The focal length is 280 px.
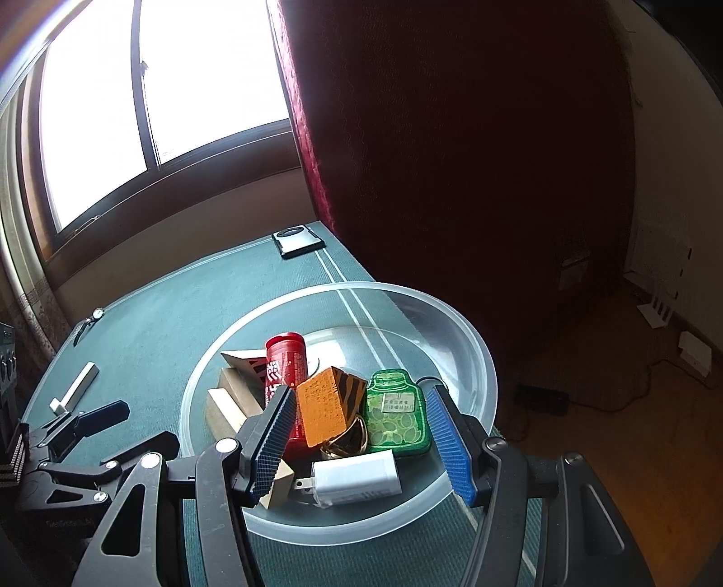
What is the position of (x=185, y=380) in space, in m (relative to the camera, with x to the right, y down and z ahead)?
(-0.182, 0.064, 0.240)

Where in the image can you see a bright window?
[181,86]

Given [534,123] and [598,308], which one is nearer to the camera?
[534,123]

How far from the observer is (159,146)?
576 mm

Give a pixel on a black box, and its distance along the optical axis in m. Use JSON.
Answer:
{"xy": [542, 400], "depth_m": 0.820}

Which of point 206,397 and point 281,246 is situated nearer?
point 206,397

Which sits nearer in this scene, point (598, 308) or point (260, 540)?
point (260, 540)

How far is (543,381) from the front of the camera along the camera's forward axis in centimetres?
88.3

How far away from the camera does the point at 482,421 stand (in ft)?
0.438

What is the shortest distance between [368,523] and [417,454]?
54 mm

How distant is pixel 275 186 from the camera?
0.673m

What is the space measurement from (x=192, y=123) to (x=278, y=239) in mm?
581

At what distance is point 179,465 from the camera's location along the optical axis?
0.065 metres

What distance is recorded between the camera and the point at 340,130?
1.414ft

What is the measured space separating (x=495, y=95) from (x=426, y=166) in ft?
1.004

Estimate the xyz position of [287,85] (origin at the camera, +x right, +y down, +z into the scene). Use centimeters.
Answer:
(-17.2, -53.4, 45.5)

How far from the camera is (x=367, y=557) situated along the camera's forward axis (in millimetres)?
109

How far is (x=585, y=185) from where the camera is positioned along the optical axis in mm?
692

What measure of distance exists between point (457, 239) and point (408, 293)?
0.443 m
